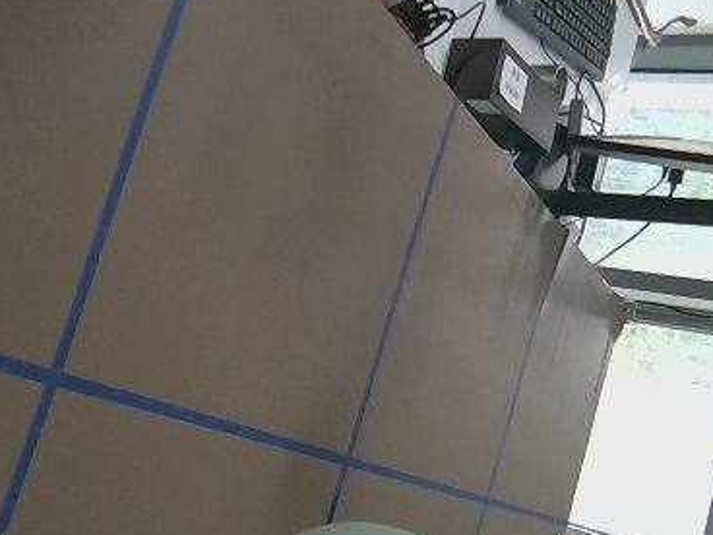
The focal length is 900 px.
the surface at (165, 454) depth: 65.4 cm.
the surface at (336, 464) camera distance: 86.4 cm.
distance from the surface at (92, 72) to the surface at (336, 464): 46.3 cm.
